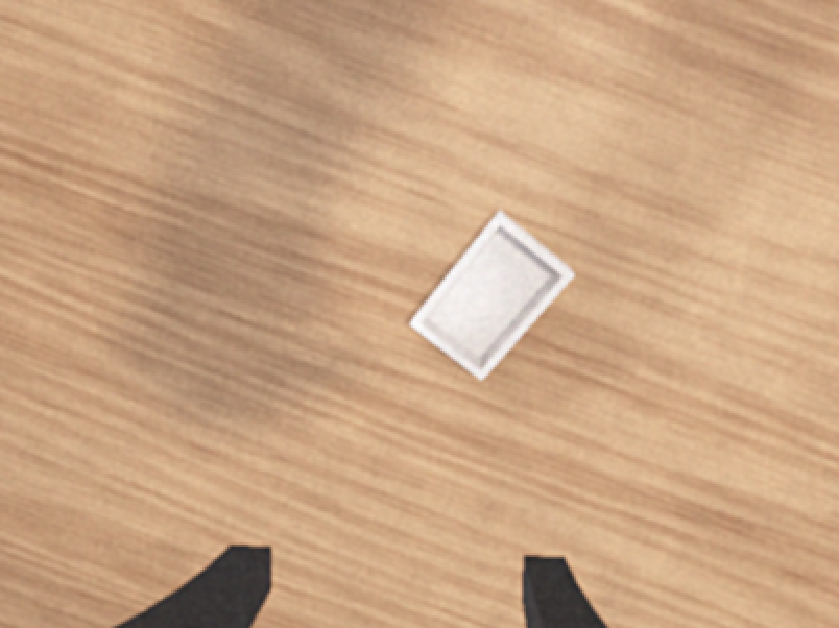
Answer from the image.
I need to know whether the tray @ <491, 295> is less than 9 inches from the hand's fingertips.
Nope.
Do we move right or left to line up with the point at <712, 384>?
Right.
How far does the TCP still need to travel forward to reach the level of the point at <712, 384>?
12.6 inches.
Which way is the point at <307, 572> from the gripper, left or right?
Left.
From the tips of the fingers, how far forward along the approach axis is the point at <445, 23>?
11.5 inches.
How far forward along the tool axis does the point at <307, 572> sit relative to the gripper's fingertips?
14.6 inches.
